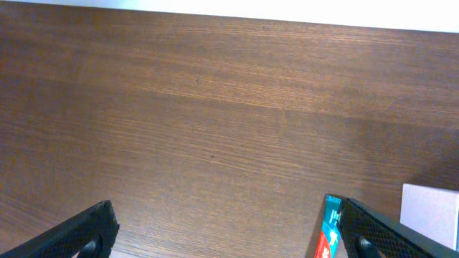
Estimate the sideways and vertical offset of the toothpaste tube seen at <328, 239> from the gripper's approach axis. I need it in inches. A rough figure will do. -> right 5in, then down 8in
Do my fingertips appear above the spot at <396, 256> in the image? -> yes
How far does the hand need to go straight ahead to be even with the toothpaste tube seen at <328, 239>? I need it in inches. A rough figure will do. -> 6in
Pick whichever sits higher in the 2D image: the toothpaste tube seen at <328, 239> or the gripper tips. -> the gripper tips
